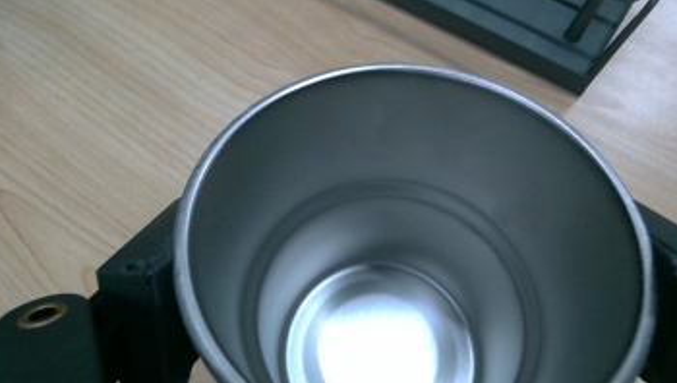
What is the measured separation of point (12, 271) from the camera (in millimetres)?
177

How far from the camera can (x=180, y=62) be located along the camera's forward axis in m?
0.23

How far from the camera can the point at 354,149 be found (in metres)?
0.09

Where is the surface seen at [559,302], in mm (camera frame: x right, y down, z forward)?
(41, 20, 75)

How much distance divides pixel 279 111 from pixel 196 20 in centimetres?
19.5

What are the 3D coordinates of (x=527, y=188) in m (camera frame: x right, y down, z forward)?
(0.037, -0.001, 0.080)

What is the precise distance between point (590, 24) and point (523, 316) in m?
0.19

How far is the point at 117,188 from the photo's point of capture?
0.19 meters

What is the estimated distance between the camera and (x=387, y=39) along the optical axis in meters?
0.23

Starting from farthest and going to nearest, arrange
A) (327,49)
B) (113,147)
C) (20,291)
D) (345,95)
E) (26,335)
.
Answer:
(327,49) > (113,147) > (20,291) > (345,95) > (26,335)

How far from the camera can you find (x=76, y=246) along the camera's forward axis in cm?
18.1

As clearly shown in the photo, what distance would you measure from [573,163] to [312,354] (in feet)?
0.27

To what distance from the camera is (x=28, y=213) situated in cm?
18.8

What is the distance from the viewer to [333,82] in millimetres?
79

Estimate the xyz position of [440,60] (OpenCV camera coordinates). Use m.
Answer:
(0.056, -0.072, 0.227)

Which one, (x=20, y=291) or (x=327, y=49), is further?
(x=327, y=49)

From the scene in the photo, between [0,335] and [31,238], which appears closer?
[0,335]

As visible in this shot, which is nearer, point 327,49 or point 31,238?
point 31,238

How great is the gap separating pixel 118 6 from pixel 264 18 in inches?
3.30

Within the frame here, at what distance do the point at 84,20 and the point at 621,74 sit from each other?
0.30 meters

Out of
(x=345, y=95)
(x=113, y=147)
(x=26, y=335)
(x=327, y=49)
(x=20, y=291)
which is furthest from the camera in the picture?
(x=327, y=49)

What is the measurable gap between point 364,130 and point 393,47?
0.526 ft

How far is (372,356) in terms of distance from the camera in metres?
0.12
